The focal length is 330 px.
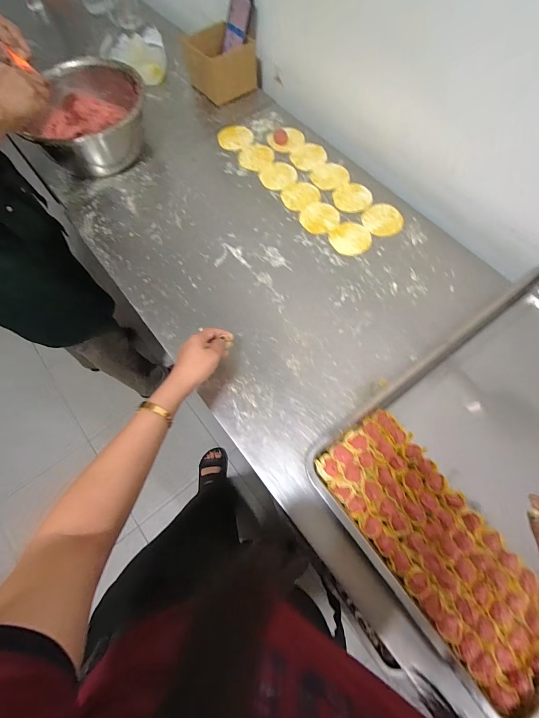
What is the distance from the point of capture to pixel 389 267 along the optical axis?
66.4cm

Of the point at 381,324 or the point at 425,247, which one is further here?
the point at 425,247

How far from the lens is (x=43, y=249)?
72.3 cm

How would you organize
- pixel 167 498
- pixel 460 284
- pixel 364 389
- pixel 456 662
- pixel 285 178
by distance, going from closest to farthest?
1. pixel 456 662
2. pixel 364 389
3. pixel 460 284
4. pixel 285 178
5. pixel 167 498

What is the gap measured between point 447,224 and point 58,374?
1.46m

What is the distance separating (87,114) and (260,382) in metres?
0.75

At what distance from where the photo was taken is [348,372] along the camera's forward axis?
584 millimetres

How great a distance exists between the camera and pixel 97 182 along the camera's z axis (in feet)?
2.46

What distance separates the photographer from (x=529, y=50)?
526 millimetres

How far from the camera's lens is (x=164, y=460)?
125.5 centimetres

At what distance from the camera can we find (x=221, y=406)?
562mm

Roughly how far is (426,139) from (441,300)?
0.37m

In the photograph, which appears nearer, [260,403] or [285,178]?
[260,403]

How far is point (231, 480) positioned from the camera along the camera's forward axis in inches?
47.72

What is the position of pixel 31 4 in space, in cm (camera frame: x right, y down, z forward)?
(-72.6, -108.2, 101.5)

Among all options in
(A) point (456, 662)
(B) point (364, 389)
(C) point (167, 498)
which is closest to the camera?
(A) point (456, 662)

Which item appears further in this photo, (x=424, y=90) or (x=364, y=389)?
(x=424, y=90)

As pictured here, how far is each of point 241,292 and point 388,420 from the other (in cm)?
35.4

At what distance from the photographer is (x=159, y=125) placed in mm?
839

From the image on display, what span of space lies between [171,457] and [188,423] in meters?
0.15

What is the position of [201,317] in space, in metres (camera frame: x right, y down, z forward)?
(-0.129, -0.079, 0.627)

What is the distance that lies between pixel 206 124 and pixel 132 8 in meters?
0.54

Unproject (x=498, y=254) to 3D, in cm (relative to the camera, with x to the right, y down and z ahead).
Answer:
(46.7, -21.4, 67.9)
